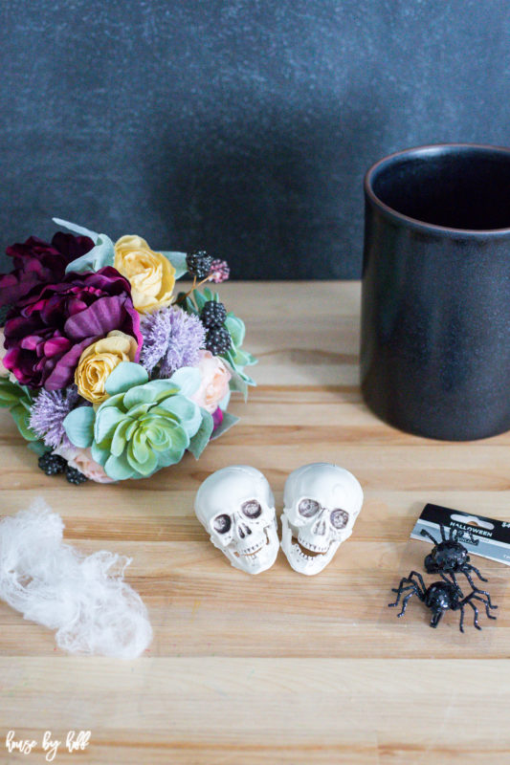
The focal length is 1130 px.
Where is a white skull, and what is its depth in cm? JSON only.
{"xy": [318, 514], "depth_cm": 72.2}
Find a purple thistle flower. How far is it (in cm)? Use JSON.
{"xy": [170, 340], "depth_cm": 77.5}
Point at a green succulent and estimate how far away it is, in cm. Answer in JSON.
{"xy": [143, 423], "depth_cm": 75.1}
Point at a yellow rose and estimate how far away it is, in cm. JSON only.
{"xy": [144, 273], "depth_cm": 78.4}
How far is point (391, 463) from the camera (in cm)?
81.0
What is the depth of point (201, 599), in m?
0.715
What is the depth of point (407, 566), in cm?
73.4
